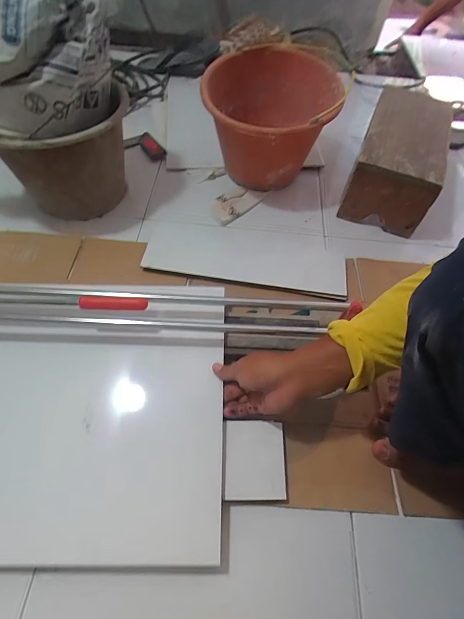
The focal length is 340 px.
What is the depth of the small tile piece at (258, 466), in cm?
48.5
